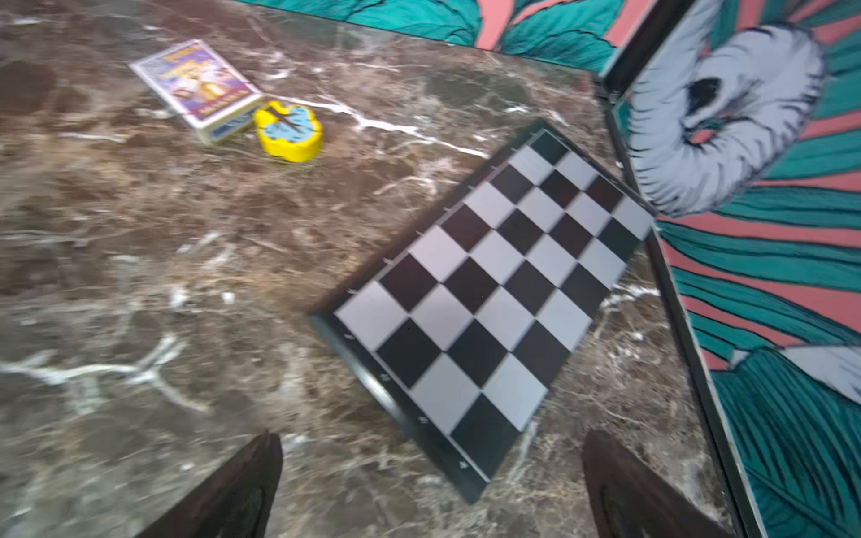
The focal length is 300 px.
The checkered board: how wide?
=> Approximately 140 mm.
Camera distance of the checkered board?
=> Approximately 213 mm.
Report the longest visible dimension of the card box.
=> Approximately 93 mm.
